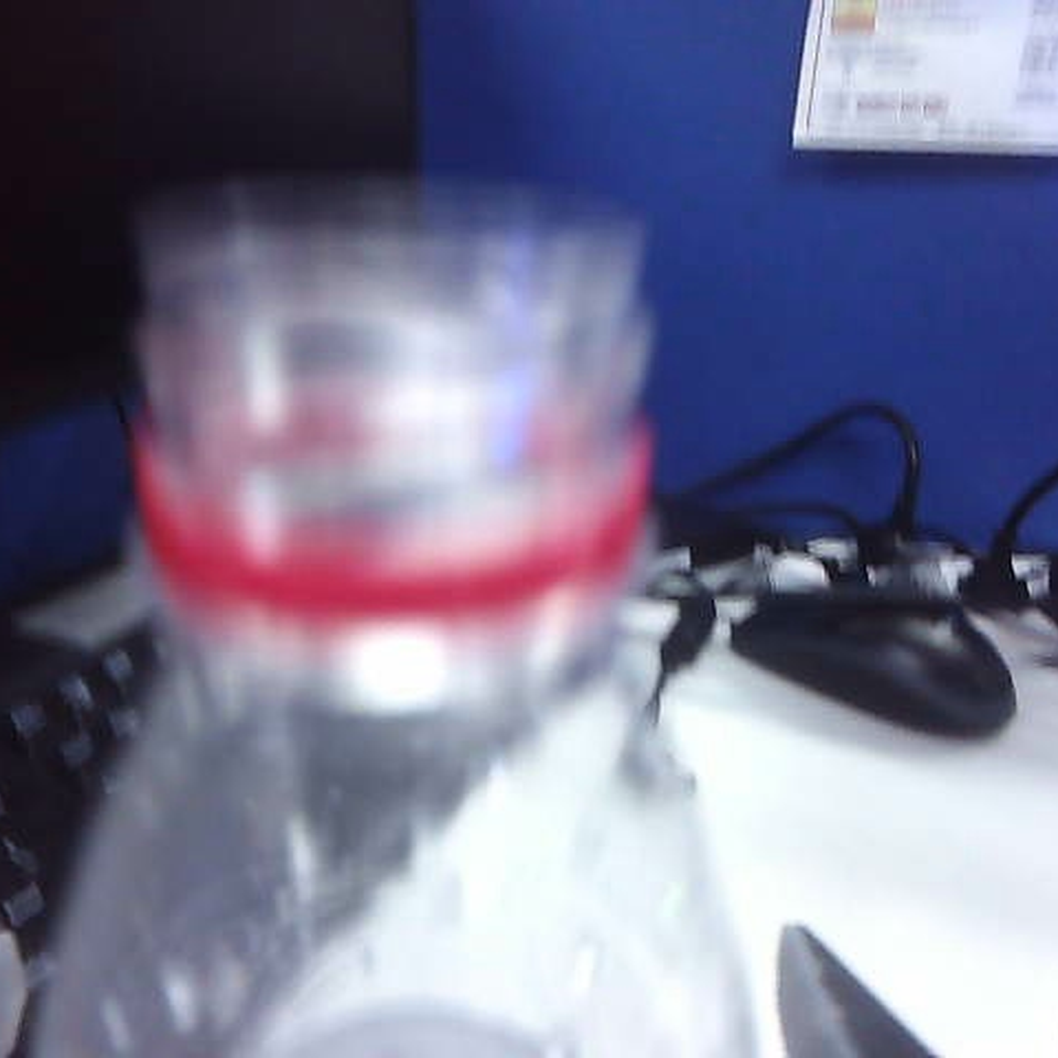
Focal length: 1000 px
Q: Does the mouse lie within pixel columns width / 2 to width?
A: yes
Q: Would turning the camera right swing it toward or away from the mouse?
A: toward
